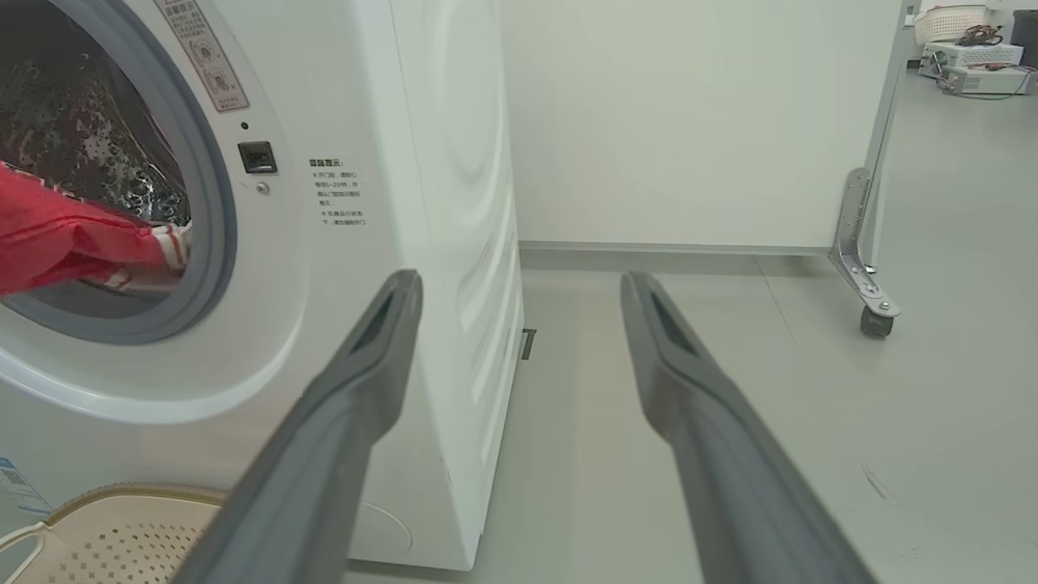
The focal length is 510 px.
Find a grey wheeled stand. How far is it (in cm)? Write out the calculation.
Position in the image: (881, 310)
Endpoints: (845, 188), (875, 336)
Size in the image = sqrt((875 - 845)^2 + (336 - 188)^2) = 151 px
Physical size ≈ 25.8 cm
Depth = focal length * physical size / size in the image = 510 * 25.8 / 151 = 87.1 cm
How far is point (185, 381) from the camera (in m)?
0.457
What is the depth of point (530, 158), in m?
0.943
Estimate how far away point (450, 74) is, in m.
0.435
